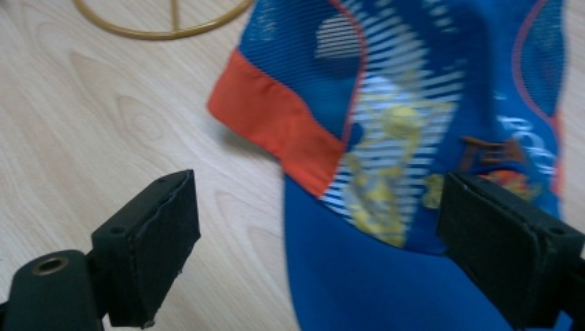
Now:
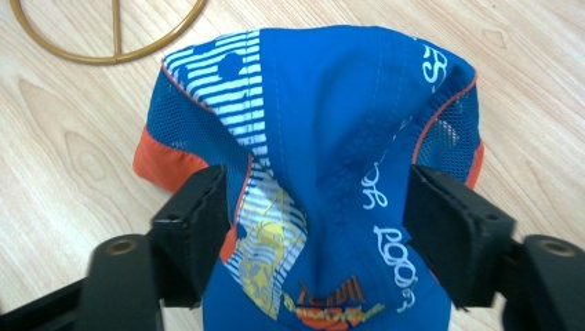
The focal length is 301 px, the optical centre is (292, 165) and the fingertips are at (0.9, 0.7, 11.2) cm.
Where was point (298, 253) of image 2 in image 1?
[449, 117]
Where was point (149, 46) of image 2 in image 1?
[208, 23]
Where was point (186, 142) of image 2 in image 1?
[277, 67]
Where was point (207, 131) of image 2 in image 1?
[307, 49]
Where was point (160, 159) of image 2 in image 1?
[246, 87]
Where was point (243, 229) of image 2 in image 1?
[360, 128]
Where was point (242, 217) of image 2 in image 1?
[360, 112]
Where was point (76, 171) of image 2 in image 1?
[129, 132]
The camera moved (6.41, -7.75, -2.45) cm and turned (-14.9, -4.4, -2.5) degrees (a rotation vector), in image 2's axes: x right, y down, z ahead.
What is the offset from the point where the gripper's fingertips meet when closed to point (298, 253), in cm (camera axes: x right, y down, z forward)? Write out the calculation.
In image 1: (449, 117)
Lens distortion: small
Without the rotation = (449, 117) rotated by (14.9, 4.4, 2.5) degrees = (498, 35)
Parallax in y = 35 - 253 = -218 px
Pixels from centre = 35 - 165 = -130 px
Depth = (focal length * move down - pixels from centre * move ahead) / parallax = (301 * (-7.75) - (-130) * (-2.45)) / (-218) = (-2332.75 - 318.5) / (-218) = -2651.25 / (-218) = 12.2 cm
Right of the camera = (x - centre x) * depth / focal length = (298 - 292) * 12.2 / 301 = 0.2 cm
Down from the camera = (y - centre y) * depth / focal length = (253 - 165) * 12.2 / 301 = 3.6 cm
From the fingertips = (right, down, depth) - fingertips = (0.2, 3.6, 12.2) - (0.9, 0.7, 11.2) = (-0.7, 2.9, 1.0) cm
Between the fingers? no
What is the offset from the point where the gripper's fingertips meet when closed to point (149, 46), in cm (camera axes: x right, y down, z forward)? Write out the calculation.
In image 1: (208, 23)
Lens distortion: small
Without the rotation = (208, 23) rotated by (14.9, 4.4, 2.5) degrees = (229, -89)
Parallax in y = -89 - 46 = -135 px
Pixels from centre = -89 - 165 = -254 px
Depth = (focal length * move down - pixels from centre * move ahead) / parallax = (301 * (-7.75) - (-254) * (-2.45)) / (-135) = (-2332.75 - 622.3) / (-135) = -2955.05 / (-135) = 21.9 cm
Right of the camera = (x - centre x) * depth / focal length = (149 - 292) * 21.9 / 301 = -10.4 cm
Down from the camera = (y - centre y) * depth / focal length = (46 - 165) * 21.9 / 301 = -8.7 cm
From the fingertips = (right, down, depth) - fingertips = (-10.4, -8.7, 21.9) - (0.9, 0.7, 11.2) = (-11.3, -9.4, 10.7) cm
Between the fingers? no
